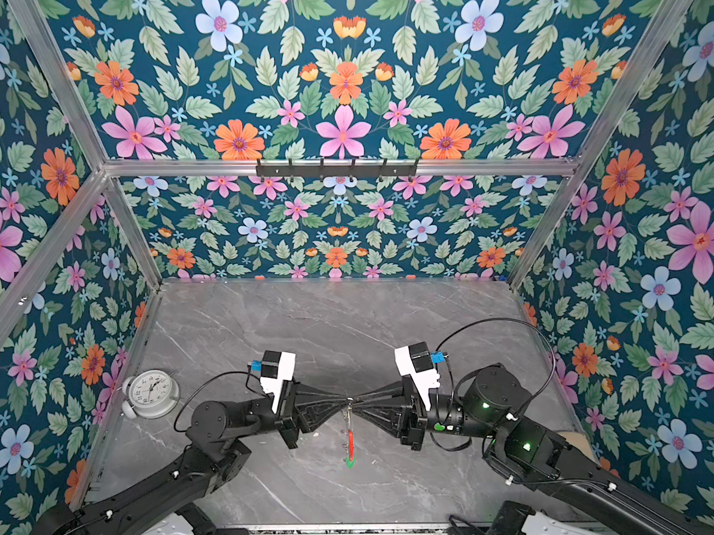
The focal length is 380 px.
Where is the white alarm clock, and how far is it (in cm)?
(147, 394), 92.7 cm
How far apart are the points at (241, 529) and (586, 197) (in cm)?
113.5
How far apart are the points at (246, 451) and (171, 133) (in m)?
0.748
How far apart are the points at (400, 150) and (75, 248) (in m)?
0.816
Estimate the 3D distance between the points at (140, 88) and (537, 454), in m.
1.007
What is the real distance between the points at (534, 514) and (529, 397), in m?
0.317
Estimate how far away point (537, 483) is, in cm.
50.3
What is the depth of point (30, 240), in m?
0.746
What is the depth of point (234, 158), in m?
0.943
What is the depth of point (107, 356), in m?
1.012
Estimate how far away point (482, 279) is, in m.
1.261
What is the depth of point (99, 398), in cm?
97.8
